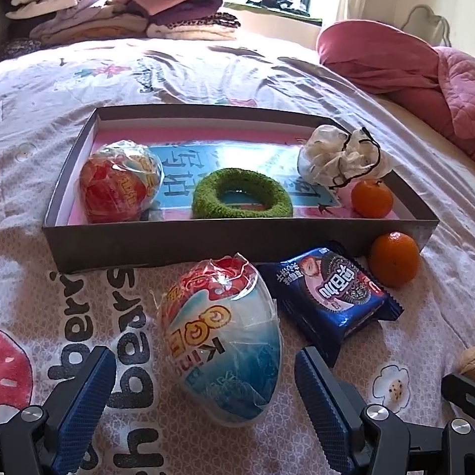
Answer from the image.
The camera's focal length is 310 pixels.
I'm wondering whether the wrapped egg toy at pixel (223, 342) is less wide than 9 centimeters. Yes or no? yes
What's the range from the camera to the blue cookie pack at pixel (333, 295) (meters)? 0.152 meters
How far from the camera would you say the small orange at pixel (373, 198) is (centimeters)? 22.6 centimeters
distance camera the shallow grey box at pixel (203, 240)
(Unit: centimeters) 17.9 centimeters
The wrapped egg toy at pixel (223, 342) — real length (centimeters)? 6.7 centimeters
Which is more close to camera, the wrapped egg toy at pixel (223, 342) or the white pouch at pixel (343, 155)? the wrapped egg toy
